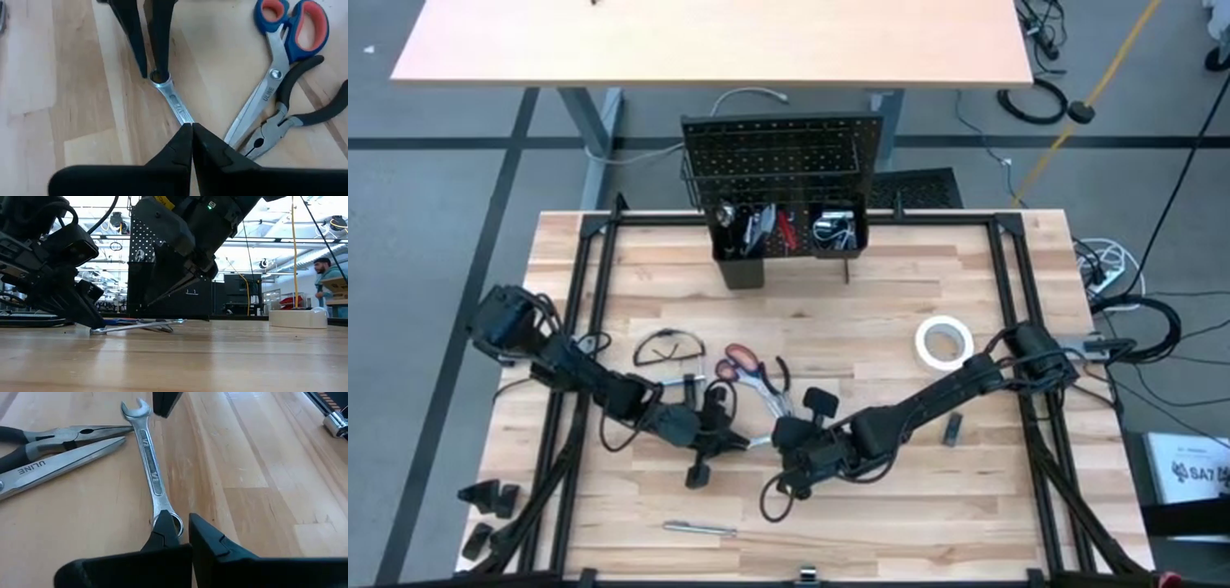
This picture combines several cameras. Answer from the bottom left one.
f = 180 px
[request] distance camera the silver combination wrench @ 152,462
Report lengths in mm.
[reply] Along the camera's viewing axis, the silver combination wrench @ 152,462 is 121 mm out.
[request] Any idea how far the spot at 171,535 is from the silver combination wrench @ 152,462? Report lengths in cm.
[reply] Measured point to point, the spot at 171,535 and the silver combination wrench @ 152,462 are 6.1 cm apart.
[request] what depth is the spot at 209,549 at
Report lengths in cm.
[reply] The camera is separated from the spot at 209,549 by 6.4 cm.
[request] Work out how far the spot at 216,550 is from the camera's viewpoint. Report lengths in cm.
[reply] The camera is separated from the spot at 216,550 by 6.2 cm.
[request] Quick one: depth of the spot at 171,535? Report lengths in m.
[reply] Seen from the camera, the spot at 171,535 lies at a depth of 0.075 m.
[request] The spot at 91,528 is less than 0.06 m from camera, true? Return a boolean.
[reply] False
